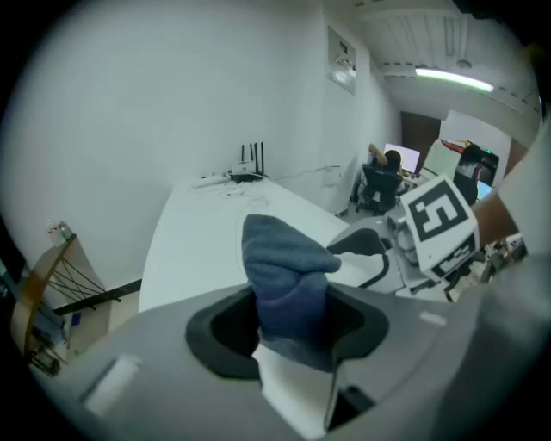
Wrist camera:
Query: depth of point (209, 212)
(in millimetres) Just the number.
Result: 461
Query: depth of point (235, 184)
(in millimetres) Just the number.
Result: 717
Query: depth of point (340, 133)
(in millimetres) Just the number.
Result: 1062
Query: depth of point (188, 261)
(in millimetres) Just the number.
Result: 268
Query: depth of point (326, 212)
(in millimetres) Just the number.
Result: 473
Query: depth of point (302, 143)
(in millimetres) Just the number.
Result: 1052
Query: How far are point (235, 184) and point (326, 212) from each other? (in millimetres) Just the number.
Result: 529
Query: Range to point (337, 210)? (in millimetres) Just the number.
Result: 1634
